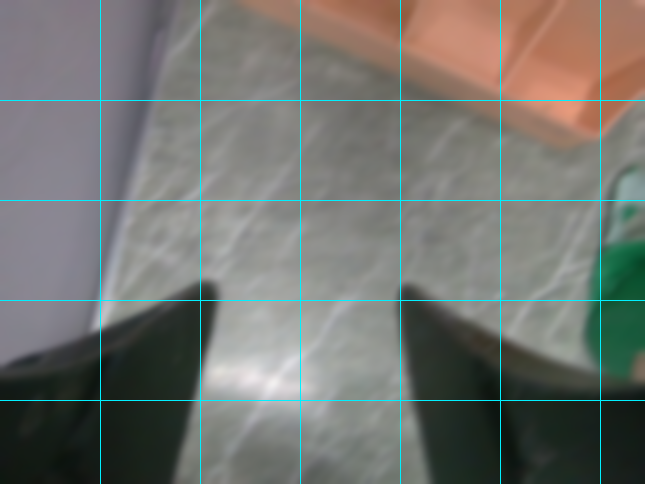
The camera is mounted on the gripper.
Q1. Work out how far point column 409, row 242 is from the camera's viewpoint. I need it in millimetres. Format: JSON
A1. {"value_mm": 327}

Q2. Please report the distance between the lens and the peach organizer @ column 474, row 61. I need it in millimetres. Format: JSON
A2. {"value_mm": 301}

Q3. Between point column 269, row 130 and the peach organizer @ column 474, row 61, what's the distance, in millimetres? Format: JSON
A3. {"value_mm": 168}

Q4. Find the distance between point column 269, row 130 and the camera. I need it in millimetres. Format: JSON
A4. {"value_mm": 321}

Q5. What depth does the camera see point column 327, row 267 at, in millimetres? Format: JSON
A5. {"value_mm": 325}

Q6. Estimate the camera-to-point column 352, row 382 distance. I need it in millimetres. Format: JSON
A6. {"value_mm": 327}

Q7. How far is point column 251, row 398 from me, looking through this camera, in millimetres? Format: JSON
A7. {"value_mm": 324}

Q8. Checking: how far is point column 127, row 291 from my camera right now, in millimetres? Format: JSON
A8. {"value_mm": 319}

